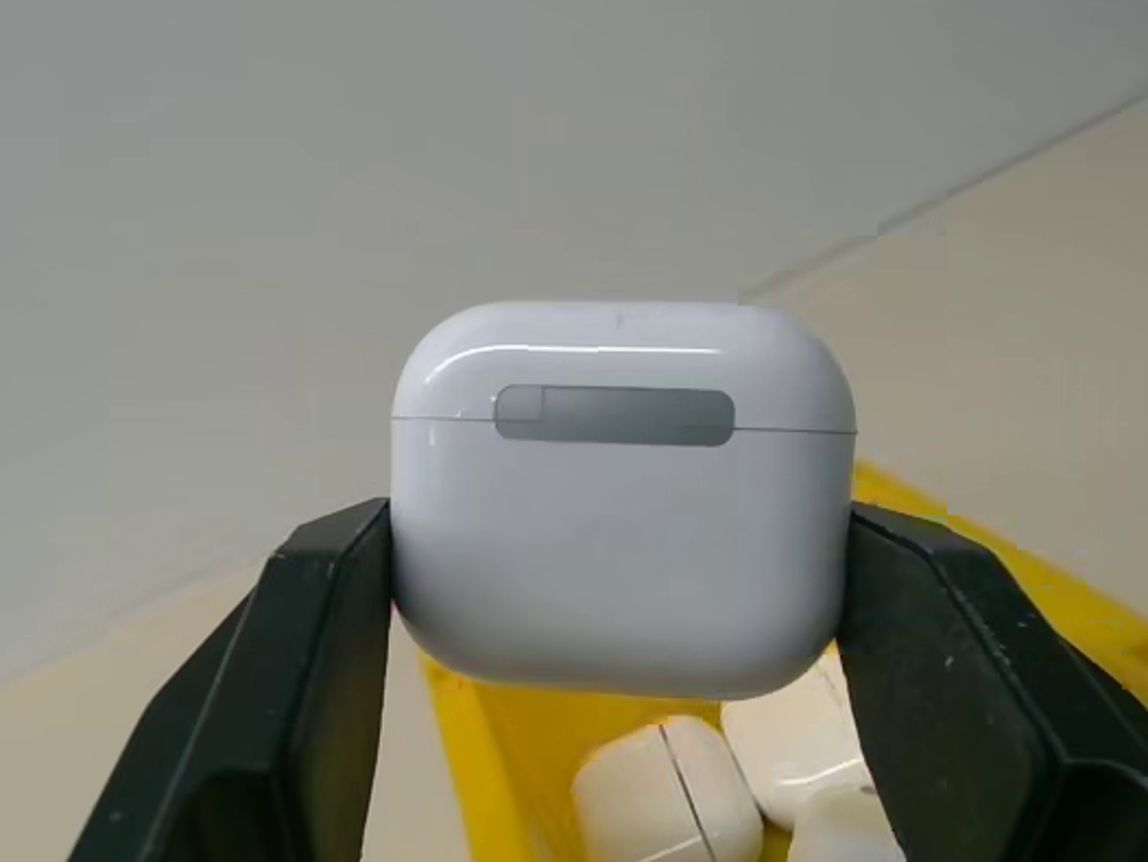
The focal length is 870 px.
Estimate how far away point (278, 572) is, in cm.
7.9
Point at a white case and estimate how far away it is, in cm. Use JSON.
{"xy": [620, 492], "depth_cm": 8.7}
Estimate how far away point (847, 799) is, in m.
0.18
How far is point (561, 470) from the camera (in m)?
0.09
